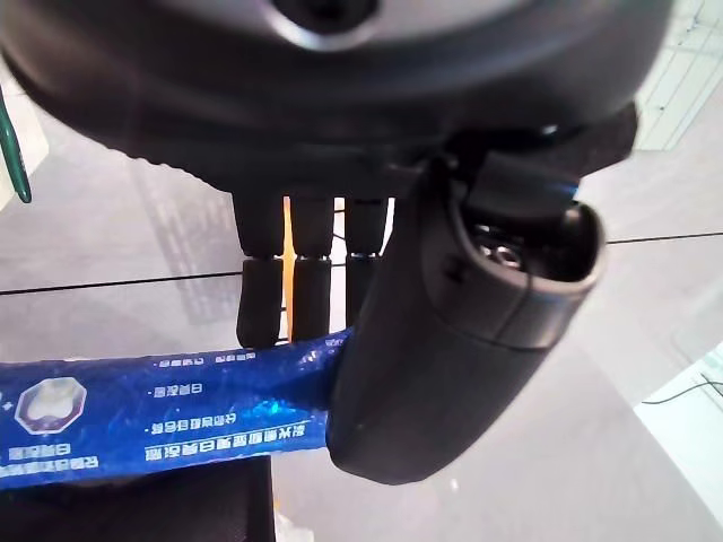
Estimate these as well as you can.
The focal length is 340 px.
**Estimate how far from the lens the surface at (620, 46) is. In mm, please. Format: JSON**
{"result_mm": 39}

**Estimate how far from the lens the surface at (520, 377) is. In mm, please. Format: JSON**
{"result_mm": 58}

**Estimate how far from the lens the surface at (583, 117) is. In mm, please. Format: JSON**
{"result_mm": 46}

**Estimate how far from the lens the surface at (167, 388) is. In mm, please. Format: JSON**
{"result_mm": 100}

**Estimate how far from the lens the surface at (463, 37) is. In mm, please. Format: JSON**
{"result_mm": 38}

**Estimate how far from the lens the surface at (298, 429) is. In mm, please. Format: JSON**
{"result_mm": 107}

